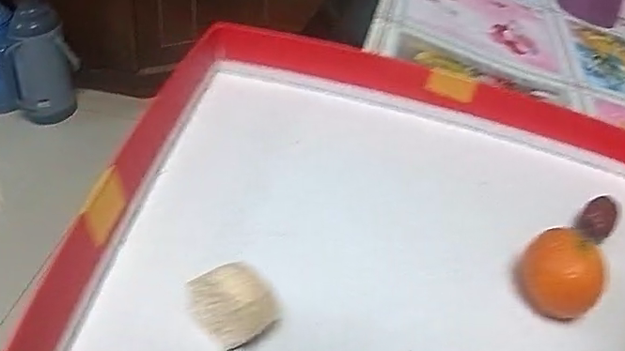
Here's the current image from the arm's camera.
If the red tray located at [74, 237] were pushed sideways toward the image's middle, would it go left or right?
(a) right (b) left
a
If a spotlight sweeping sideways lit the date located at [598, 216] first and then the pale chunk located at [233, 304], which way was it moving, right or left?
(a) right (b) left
b
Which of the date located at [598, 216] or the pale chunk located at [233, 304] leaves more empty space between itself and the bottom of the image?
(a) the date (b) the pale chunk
a
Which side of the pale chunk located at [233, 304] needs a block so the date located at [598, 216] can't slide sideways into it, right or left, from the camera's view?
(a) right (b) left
a
